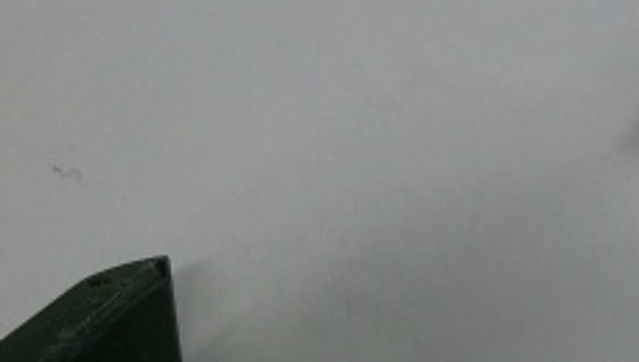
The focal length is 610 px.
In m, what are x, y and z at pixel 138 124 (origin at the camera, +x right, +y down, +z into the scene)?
(-0.036, -0.011, 0.131)

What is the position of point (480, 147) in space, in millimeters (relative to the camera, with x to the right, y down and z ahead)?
(32, -7, 117)

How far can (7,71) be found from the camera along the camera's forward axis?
0.471ft

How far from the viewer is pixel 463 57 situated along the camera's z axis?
0.423 ft

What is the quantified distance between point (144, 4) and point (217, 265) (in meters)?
0.069

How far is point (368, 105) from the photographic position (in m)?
0.126

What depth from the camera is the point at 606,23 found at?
0.423ft

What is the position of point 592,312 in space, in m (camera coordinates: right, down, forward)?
(0.047, 0.022, 0.097)

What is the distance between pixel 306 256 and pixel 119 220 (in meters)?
0.037

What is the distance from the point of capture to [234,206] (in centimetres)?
11.8

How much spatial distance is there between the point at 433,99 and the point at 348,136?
0.019 meters

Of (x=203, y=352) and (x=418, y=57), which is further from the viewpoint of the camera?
(x=418, y=57)

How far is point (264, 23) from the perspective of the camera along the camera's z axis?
0.463 feet

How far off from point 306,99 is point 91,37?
52 mm

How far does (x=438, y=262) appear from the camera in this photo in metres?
0.106

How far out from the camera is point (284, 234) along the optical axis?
11.4 centimetres

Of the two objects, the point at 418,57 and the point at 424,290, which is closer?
the point at 424,290

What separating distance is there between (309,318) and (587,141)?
63 mm

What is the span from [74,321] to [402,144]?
69 millimetres

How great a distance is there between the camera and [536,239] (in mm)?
105

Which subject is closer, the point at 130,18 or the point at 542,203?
the point at 542,203
